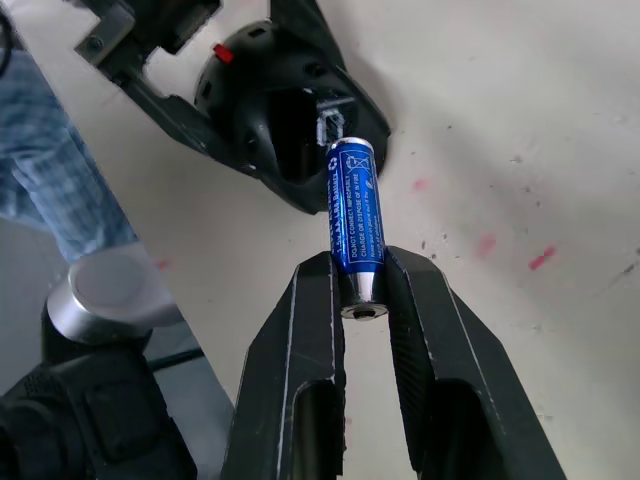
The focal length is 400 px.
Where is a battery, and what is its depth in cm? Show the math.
Position in the image: (354, 200)
Edge pixels: (330, 230), (382, 226)
Size in the image = √((382 - 330)² + (230 - 226)²) = 52 px
Real size ≈ 1.3 cm
Distance from the camera = focal length × real size / size in the image = 400 × 1.3 / 52 = 10.0 cm
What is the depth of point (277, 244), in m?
0.19
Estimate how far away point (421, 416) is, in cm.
6.2
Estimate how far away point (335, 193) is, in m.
0.10
